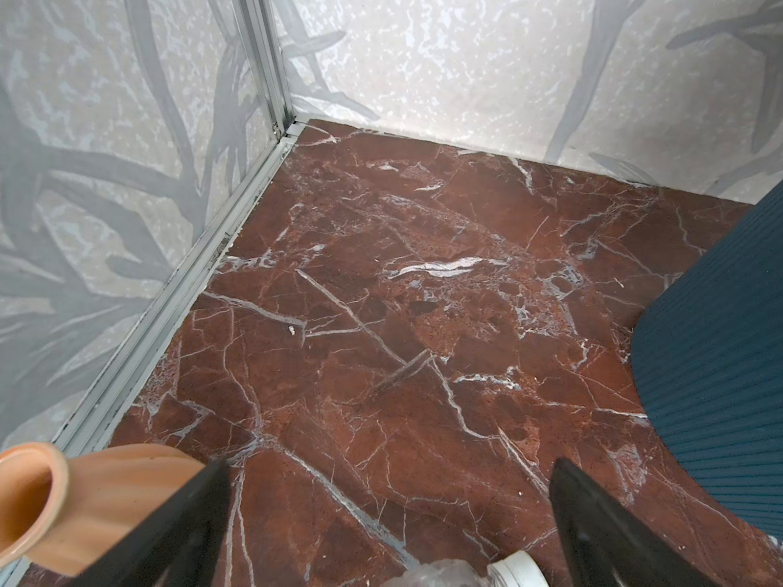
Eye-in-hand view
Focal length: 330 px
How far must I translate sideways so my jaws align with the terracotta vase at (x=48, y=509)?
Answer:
left 4.8 inches
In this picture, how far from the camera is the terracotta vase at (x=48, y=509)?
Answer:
around 4.6 inches
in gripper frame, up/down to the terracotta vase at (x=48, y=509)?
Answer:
down 1.2 inches
